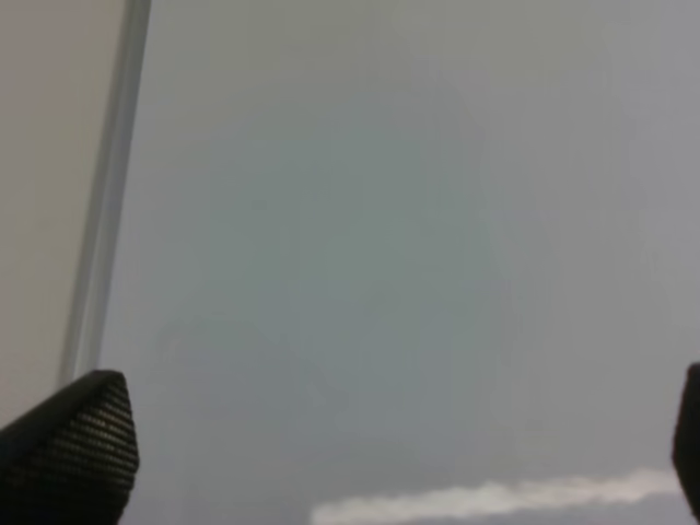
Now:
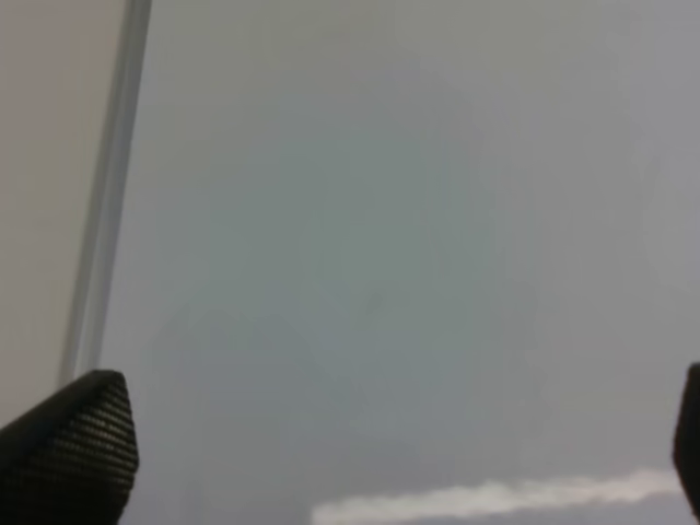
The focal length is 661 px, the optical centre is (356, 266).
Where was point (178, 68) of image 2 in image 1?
[177, 71]
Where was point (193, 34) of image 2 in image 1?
[191, 37]
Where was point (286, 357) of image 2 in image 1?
[283, 358]
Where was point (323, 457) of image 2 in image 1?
[321, 459]
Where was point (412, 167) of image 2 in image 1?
[410, 168]
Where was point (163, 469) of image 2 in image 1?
[161, 471]
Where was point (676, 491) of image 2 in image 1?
[675, 491]
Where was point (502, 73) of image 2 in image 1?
[500, 74]
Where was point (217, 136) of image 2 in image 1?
[215, 138]
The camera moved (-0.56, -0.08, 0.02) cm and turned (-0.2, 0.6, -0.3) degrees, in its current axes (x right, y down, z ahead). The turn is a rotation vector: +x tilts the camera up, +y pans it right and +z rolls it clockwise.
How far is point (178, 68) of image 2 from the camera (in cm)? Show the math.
Match in image 1: (177, 71)
Lens distortion: small
Corrected for the turn = (177, 71) rotated by (0.2, -0.6, 0.3) degrees = (170, 67)
Parallax in x = 170 − 178 = -8 px, too small to triangulate
Depth ≈ 49.5 cm
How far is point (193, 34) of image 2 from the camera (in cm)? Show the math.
Match in image 1: (191, 37)
Lens distortion: small
Corrected for the turn = (191, 37) rotated by (0.2, -0.6, 0.3) degrees = (185, 33)
Parallax in x = 185 − 193 = -8 px, too small to triangulate
Depth ≈ 50.7 cm
